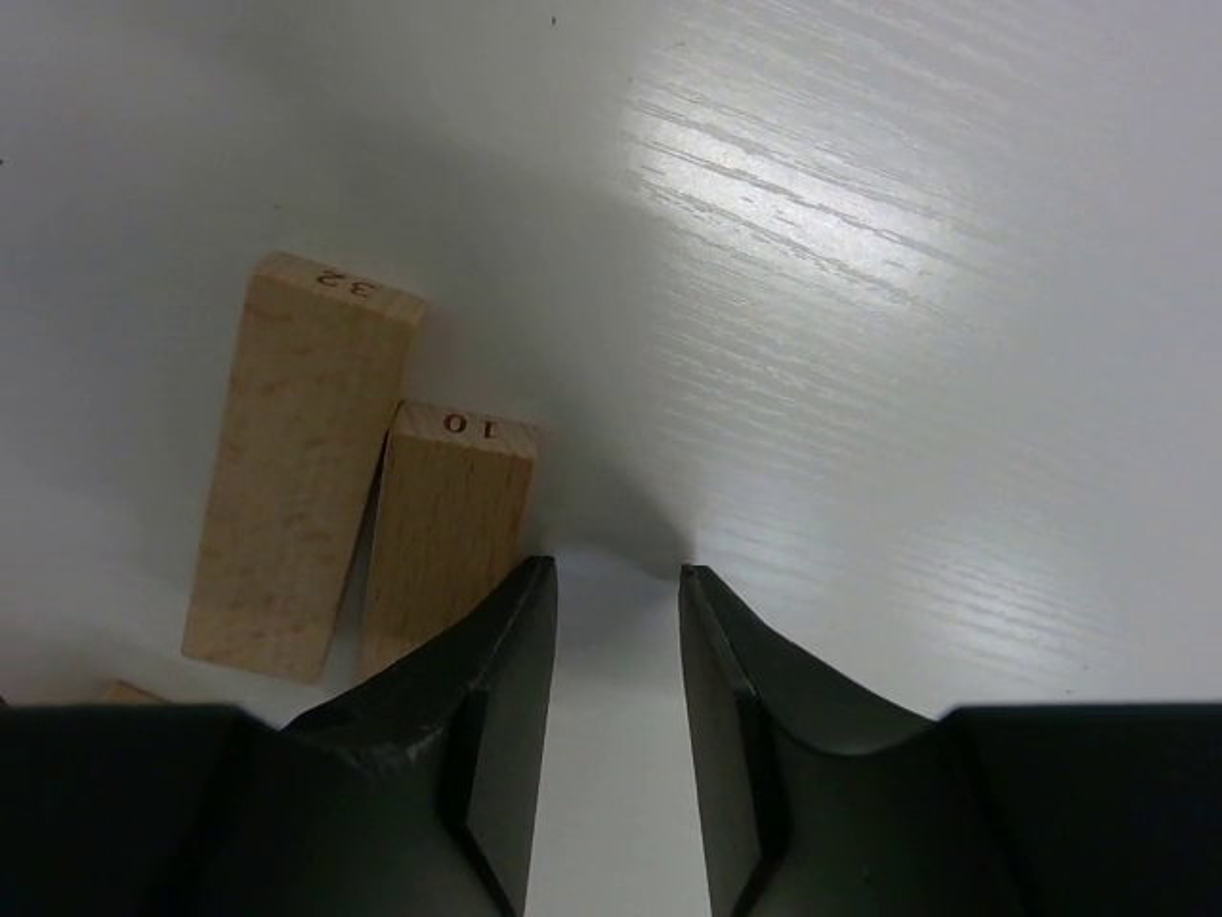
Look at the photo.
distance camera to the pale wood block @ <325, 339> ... 114 mm
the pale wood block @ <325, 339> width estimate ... 24 mm
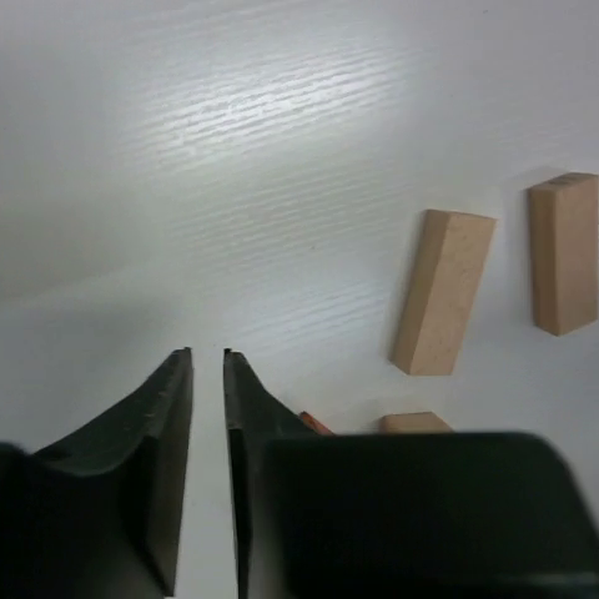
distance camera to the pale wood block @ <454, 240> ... 206 mm
